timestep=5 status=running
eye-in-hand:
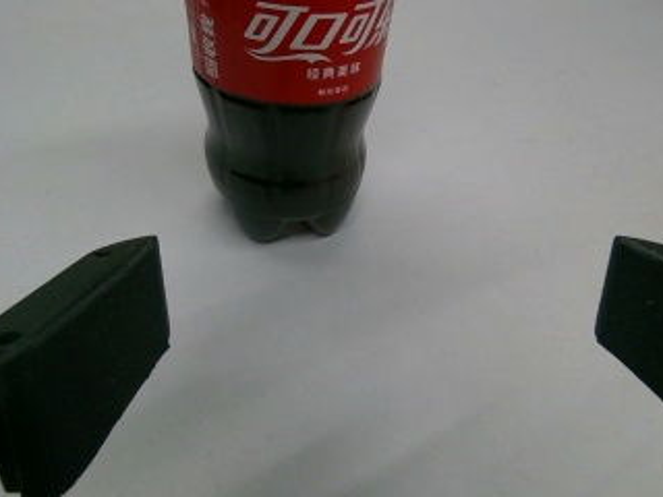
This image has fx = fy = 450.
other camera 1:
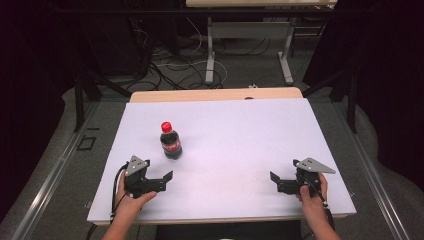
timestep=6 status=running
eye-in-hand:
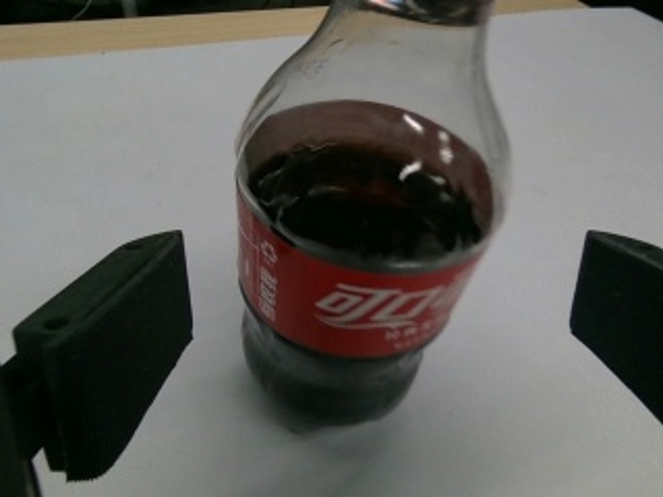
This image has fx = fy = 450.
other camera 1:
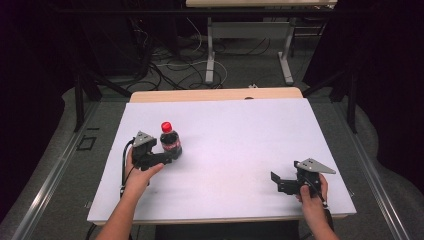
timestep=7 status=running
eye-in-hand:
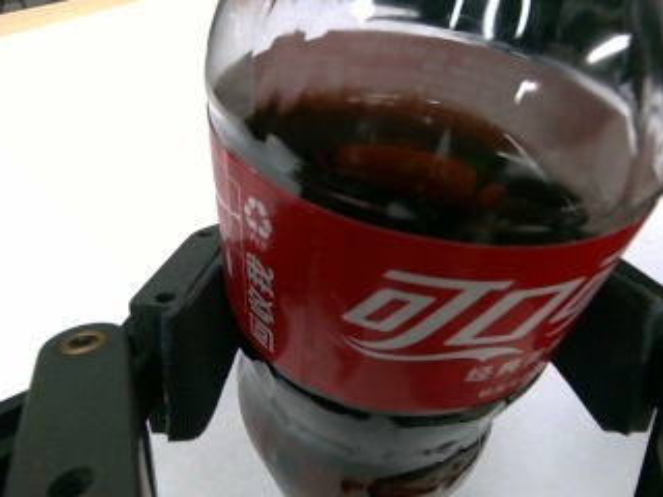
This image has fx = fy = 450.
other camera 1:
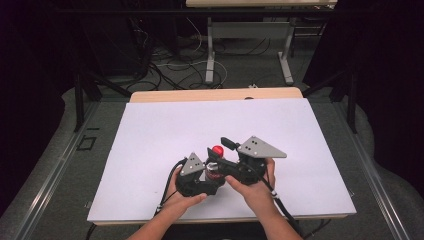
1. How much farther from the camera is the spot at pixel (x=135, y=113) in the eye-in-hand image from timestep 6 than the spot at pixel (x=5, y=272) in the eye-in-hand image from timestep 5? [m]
0.11 m
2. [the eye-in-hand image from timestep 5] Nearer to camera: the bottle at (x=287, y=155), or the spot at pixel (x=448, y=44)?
the bottle at (x=287, y=155)
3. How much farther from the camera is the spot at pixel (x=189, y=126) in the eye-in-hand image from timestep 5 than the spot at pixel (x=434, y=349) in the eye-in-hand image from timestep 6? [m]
0.04 m
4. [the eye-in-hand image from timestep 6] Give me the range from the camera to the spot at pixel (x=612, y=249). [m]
0.09 m
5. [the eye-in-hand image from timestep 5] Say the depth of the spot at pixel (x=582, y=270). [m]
0.19 m
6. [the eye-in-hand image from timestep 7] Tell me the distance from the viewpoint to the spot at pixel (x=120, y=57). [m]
0.37 m
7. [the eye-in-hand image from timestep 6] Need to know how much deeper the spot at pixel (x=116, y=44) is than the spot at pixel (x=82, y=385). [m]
0.26 m
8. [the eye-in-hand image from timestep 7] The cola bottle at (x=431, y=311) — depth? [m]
0.06 m
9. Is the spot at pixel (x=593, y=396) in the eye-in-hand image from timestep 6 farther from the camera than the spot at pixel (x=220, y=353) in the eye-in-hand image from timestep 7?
yes
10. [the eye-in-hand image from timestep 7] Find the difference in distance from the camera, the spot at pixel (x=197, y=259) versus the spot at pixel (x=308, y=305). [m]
0.03 m
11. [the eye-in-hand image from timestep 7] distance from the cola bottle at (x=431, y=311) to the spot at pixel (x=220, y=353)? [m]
0.05 m
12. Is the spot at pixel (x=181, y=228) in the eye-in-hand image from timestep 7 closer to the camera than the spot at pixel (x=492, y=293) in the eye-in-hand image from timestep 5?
no
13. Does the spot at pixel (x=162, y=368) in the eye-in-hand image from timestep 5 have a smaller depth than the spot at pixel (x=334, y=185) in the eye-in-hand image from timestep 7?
no
